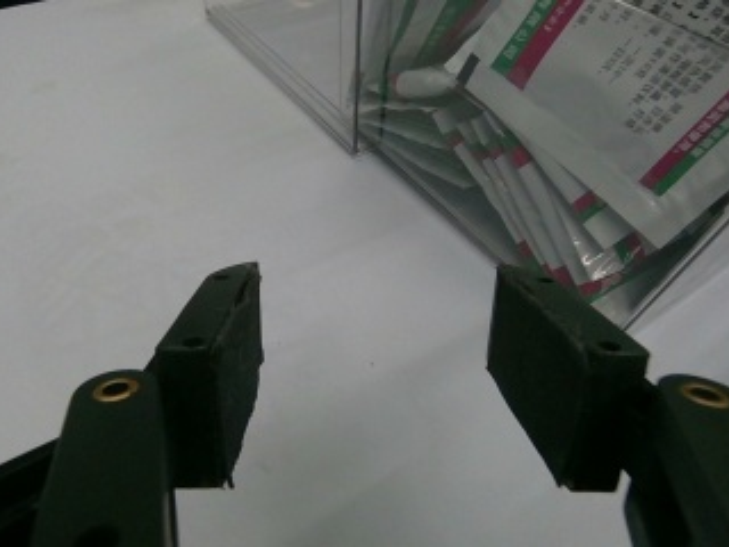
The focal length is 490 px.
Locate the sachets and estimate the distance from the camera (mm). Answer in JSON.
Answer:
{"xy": [629, 103], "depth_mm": 137}

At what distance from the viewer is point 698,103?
128 millimetres

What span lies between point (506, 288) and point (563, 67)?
8.6cm

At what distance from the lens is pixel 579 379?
0.073 m

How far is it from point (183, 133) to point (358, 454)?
180 mm

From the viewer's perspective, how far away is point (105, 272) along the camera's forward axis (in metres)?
0.182

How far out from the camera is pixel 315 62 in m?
0.271

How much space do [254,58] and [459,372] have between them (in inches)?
8.66

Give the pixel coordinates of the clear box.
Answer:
(301,55)

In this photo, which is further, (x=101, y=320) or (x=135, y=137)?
(x=135, y=137)

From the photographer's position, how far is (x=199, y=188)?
216mm

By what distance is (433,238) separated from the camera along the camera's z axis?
205 millimetres

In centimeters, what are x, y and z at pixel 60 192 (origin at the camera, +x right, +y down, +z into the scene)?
(-13.5, -3.6, 20.8)

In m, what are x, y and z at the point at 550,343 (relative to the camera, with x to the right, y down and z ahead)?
(0.029, 0.011, 0.080)

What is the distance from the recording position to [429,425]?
0.154 m

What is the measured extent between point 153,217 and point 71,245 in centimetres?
3.4

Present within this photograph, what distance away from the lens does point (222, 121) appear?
24.9 centimetres

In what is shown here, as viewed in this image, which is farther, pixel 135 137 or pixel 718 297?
pixel 135 137
